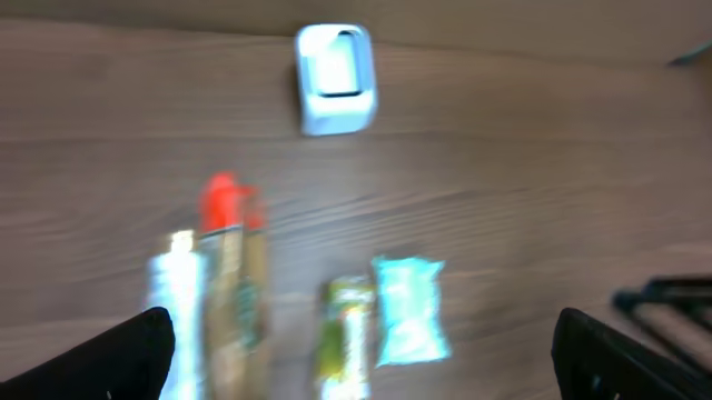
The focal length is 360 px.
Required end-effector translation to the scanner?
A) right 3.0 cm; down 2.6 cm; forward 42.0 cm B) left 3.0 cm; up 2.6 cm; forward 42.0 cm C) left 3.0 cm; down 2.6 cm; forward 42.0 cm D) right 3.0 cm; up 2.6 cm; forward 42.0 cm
B
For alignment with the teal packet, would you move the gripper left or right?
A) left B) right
B
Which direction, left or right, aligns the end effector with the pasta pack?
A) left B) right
A
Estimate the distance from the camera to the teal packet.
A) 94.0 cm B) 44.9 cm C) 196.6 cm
B
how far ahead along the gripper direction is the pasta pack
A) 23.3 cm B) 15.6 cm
A
